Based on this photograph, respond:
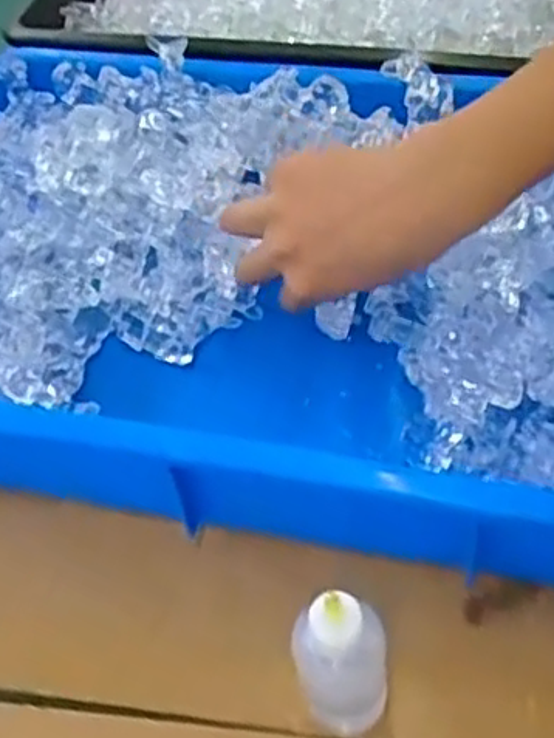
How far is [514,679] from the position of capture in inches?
15.96

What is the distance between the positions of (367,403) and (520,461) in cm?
9.2

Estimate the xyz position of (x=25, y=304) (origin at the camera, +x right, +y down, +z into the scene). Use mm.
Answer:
(-134, -36, 487)

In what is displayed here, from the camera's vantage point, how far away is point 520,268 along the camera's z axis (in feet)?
1.445

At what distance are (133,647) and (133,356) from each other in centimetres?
15.3

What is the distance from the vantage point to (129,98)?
0.544m

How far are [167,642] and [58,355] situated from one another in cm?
15.6

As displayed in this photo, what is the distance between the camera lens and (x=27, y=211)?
20.04 inches

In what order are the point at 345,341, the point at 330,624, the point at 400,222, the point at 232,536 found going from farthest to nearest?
the point at 345,341 → the point at 232,536 → the point at 400,222 → the point at 330,624

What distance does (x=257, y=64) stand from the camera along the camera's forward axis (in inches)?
20.66

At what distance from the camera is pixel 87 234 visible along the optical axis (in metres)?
0.502

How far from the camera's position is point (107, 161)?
1.665ft

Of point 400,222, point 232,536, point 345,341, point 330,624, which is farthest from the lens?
point 345,341

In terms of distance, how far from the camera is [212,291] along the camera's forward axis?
51.1cm

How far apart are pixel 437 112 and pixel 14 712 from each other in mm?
360

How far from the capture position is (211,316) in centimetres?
51.4

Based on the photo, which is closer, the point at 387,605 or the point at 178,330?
the point at 387,605

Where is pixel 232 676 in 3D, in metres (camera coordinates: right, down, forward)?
(-0.018, 0.130, 0.420)

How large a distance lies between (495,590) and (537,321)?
127 millimetres

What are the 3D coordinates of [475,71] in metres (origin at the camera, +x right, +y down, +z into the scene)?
(0.120, -0.178, 0.514)

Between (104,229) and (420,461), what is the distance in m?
0.213

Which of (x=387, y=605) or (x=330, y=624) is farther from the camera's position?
(x=387, y=605)

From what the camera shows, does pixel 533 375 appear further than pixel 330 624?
Yes
